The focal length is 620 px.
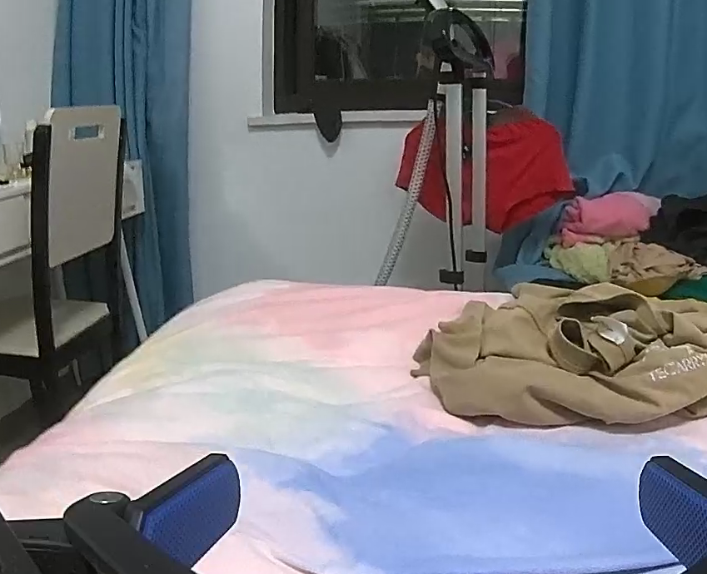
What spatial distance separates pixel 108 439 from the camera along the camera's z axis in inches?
18.57

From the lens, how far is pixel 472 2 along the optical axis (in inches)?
69.94

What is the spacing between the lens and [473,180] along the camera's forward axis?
140.3 cm

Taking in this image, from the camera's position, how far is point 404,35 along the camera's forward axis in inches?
73.32

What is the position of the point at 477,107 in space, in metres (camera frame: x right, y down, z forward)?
(0.272, -0.408, 1.351)

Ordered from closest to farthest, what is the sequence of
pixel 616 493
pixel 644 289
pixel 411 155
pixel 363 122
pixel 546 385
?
pixel 616 493 → pixel 546 385 → pixel 644 289 → pixel 411 155 → pixel 363 122

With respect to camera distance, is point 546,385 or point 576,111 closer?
point 546,385

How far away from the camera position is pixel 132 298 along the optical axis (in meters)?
1.91

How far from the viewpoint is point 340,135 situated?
1.86m

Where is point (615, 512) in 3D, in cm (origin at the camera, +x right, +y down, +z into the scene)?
(16.4, 14.5, 35.4)

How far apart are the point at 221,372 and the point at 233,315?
0.13 m

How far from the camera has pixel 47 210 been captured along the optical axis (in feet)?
4.11

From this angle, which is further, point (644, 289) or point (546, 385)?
point (644, 289)

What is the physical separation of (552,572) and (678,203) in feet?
4.38

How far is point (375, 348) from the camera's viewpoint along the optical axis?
0.62 m

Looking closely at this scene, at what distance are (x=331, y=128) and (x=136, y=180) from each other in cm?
61.9

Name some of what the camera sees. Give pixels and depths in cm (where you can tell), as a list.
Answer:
- silver garment-steamer stand [465, 149]
- black-framed chair [74, 249]: 138.7 cm
- red garment [520, 170]: 139.3 cm

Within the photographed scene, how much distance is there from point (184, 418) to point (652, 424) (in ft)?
1.27
